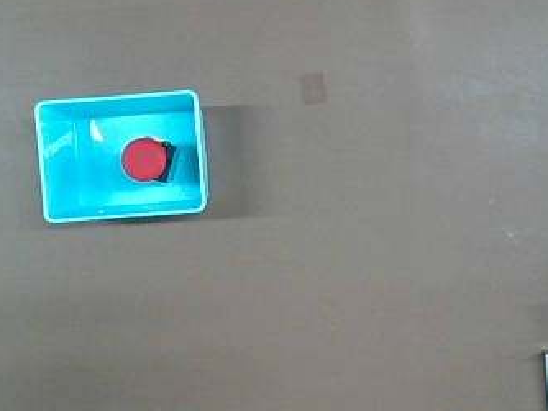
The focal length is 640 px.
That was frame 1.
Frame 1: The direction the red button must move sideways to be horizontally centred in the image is right.
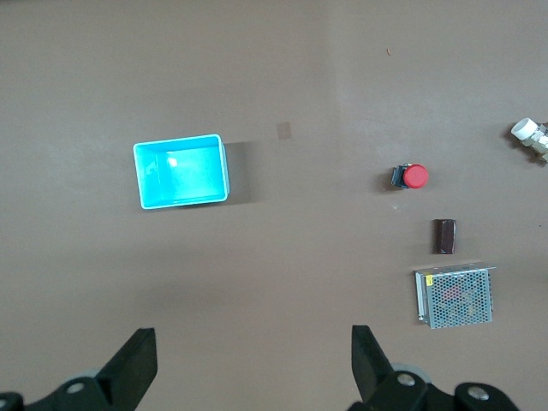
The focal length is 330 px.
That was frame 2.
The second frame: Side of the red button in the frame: right.
